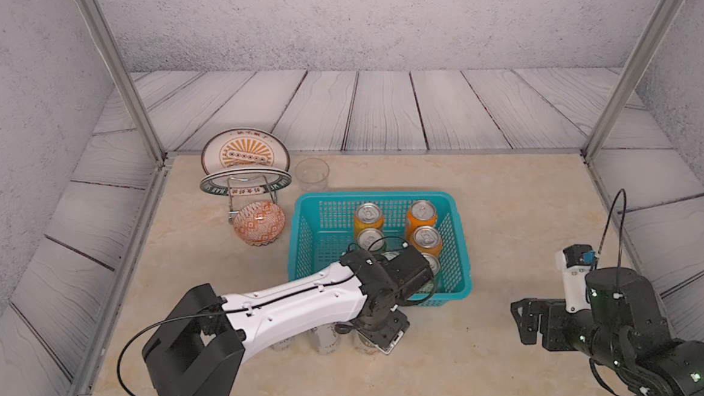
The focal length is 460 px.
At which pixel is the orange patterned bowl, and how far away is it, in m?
(259, 223), 1.077 m
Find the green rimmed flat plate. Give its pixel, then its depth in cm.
(240, 181), 100.7 cm
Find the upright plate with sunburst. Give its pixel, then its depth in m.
(235, 147), 1.031 m
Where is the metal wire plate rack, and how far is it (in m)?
(228, 187), 1.027 m
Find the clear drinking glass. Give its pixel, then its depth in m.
(312, 173), 1.135 m
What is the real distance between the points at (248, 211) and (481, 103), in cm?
63.1
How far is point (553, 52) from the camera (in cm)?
104.2
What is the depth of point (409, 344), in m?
0.894
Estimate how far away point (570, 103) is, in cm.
115.6
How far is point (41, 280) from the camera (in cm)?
80.1
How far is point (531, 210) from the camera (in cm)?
111.2
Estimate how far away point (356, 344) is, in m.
0.896
